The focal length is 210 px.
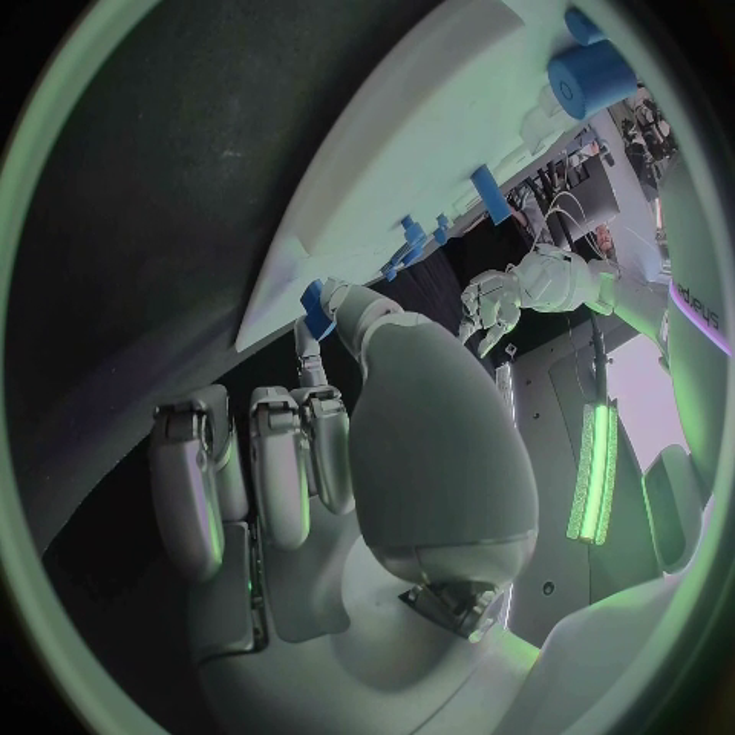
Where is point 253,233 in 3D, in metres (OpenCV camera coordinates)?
(-0.046, -0.046, 0.075)

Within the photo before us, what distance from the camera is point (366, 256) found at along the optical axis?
7.34 inches

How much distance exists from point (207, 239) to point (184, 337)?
0.06m

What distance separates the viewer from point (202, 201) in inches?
1.75

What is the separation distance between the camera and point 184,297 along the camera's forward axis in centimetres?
7.0

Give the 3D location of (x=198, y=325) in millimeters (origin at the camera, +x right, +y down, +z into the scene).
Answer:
(-92, -19, 95)

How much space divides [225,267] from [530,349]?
3.27 metres

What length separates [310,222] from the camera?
7.2 centimetres

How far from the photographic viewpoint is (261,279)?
0.320 feet

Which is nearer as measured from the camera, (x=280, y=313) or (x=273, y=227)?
(x=273, y=227)

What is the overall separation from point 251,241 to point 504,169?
26.9 cm

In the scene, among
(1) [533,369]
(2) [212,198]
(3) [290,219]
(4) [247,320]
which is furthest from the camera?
(1) [533,369]

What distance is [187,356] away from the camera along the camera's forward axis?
4.31 inches

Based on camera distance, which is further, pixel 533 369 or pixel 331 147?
pixel 533 369

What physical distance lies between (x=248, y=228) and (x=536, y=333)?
318.4 cm

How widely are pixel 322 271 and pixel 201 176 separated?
11.4 centimetres

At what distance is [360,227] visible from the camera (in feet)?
0.31

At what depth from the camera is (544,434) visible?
1.49 meters

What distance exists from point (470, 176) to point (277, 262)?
0.15 meters

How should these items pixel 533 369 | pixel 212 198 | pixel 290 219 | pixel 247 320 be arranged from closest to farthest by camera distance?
pixel 212 198 < pixel 290 219 < pixel 247 320 < pixel 533 369

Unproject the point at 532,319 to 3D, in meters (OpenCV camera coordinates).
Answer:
(2.246, -0.503, 2.157)

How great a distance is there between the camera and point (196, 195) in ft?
0.14
